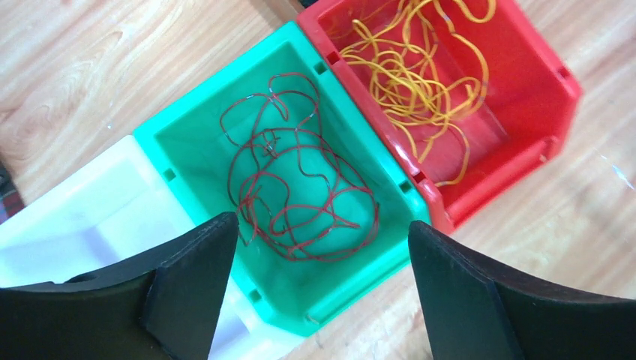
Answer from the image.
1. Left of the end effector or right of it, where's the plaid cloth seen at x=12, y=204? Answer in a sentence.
Measured against the claw, the plaid cloth seen at x=12, y=204 lies left.
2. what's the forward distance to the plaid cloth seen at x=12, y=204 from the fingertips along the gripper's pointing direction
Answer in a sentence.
Along the gripper's pointing direction, the plaid cloth seen at x=12, y=204 lies ahead of the fingertips by 7.2 cm.
